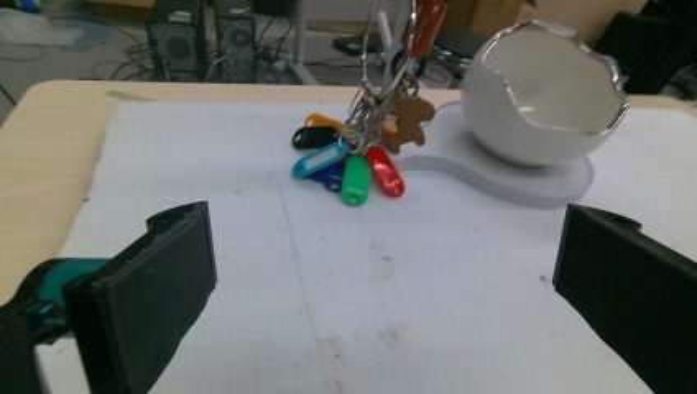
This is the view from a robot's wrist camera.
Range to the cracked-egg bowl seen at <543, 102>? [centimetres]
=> Approx. 37.3 centimetres
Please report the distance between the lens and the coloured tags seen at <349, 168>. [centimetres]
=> Approx. 28.9 centimetres
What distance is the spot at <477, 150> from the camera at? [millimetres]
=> Approx. 346 millimetres
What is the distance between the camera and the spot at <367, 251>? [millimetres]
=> Approx. 250 millimetres
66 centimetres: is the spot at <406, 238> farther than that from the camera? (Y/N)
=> N
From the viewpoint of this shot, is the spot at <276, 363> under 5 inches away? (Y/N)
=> N
